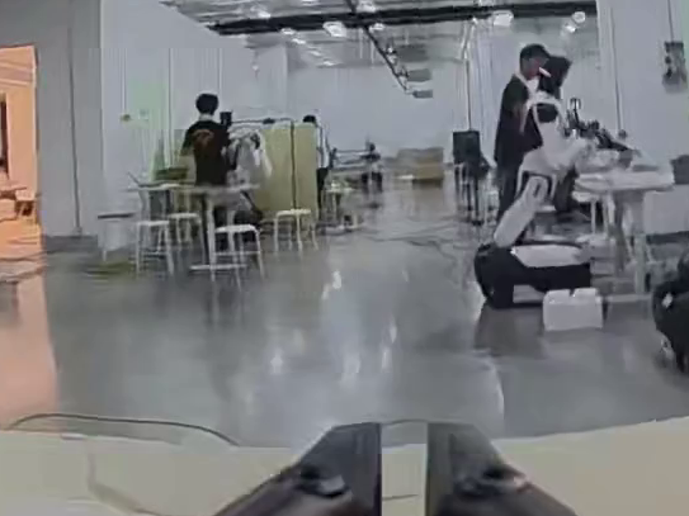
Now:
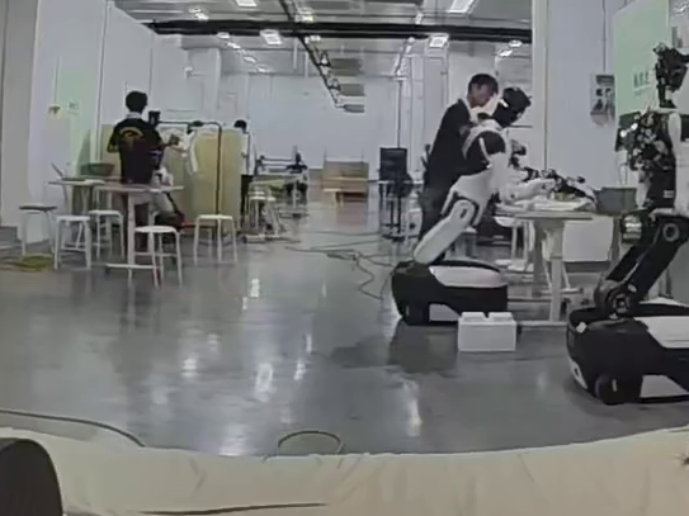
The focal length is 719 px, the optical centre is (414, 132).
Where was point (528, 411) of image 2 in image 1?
[617, 388]
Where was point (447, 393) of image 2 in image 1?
[535, 374]
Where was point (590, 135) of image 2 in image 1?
[664, 103]
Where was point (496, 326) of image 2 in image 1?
[582, 303]
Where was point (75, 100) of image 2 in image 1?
[146, 107]
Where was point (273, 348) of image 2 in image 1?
[358, 339]
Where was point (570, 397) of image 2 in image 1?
[659, 372]
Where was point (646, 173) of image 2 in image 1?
out of view
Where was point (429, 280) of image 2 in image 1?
[511, 262]
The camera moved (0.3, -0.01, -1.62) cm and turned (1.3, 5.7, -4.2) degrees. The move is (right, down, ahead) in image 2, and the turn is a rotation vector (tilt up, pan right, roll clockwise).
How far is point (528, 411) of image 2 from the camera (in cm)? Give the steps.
In image 1: (617, 388)
Lens distortion: too large to triangulate
Depth by eye: about 280.1 cm
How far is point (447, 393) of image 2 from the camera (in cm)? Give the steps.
In image 1: (535, 374)
Lens distortion: too large to triangulate
Depth by eye: about 304.6 cm
